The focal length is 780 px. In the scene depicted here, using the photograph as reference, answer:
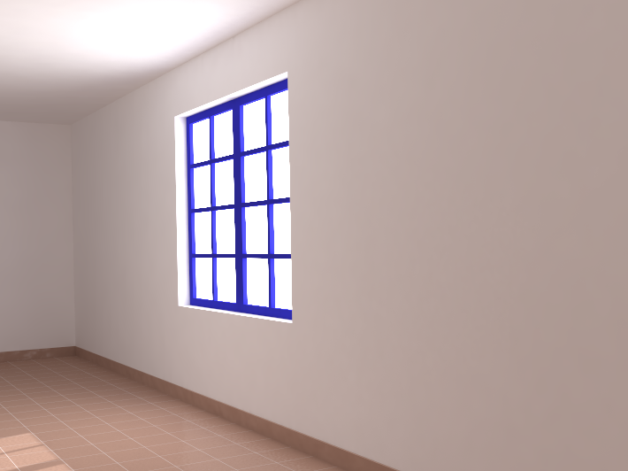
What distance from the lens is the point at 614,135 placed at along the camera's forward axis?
2641mm

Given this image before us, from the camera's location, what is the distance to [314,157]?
424 centimetres

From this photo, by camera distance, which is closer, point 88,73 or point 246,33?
point 246,33

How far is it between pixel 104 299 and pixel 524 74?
5.47 metres

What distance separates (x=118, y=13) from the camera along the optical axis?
4.50 m

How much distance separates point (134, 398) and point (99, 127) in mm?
2898

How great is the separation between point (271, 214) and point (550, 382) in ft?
7.89

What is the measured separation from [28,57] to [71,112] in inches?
89.8

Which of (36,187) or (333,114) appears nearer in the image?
(333,114)

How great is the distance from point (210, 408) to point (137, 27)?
101 inches

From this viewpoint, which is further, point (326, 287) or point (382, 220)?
point (326, 287)

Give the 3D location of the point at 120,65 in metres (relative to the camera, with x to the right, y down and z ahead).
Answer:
(-1.42, -1.25, 5.76)

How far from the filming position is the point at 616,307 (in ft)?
8.63

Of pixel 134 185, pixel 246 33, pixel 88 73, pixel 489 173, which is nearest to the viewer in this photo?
pixel 489 173

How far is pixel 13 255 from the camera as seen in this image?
26.7ft

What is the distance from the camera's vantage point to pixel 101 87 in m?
6.53

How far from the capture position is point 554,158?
2855mm

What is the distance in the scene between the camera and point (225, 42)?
5157mm

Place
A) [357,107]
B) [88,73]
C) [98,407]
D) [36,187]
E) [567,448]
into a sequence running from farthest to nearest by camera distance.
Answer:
[36,187] → [88,73] → [98,407] → [357,107] → [567,448]

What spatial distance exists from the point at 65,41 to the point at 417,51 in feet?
8.60

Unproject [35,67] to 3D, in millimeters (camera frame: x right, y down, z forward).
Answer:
(-2055, -1237, 5776)

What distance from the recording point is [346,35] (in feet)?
13.0

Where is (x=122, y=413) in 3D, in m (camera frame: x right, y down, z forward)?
(-1.34, 1.24, 5.41)
